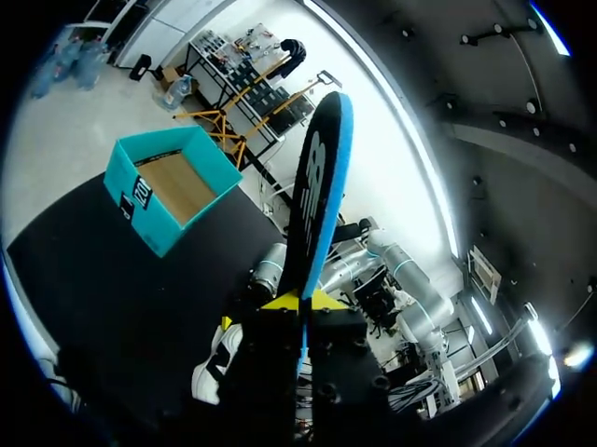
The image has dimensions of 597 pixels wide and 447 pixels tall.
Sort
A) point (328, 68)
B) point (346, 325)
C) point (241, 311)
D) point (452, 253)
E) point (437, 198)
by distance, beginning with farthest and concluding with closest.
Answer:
1. point (452, 253)
2. point (437, 198)
3. point (328, 68)
4. point (241, 311)
5. point (346, 325)

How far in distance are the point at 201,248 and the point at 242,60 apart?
319.7 cm

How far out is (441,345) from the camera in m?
0.554

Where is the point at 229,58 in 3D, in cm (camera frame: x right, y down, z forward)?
(-126.5, -277.1, 234.8)

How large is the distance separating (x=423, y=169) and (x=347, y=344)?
13.203 feet

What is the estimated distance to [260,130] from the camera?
2.989 meters

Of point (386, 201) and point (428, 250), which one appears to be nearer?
point (386, 201)

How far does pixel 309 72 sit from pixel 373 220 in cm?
295.2

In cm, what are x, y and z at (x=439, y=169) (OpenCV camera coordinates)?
(237.9, -87.1, 273.1)

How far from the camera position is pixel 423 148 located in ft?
8.638

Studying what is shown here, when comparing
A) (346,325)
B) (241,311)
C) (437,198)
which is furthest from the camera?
(437,198)

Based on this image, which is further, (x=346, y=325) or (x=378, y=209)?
(x=378, y=209)

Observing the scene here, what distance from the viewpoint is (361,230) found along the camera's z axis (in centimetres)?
253.9

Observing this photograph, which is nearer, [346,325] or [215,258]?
[346,325]

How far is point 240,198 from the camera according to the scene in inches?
35.98

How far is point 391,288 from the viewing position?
159.29 inches

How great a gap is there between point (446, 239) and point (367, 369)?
519.0cm

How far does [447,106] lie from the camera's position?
88.92 inches

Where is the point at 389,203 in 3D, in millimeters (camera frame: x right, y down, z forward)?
(1669, -302, 3524)

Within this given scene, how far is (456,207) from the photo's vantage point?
318.8 cm

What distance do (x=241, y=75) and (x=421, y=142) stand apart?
2.990 meters

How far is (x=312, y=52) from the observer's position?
239.1 cm

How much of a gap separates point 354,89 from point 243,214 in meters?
3.015
